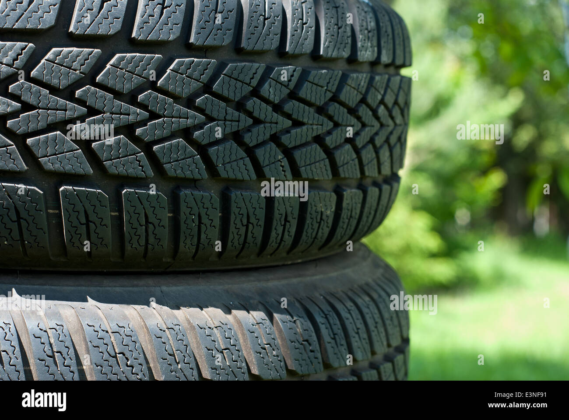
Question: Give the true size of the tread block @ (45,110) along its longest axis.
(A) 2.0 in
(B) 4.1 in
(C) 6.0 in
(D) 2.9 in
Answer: (A)

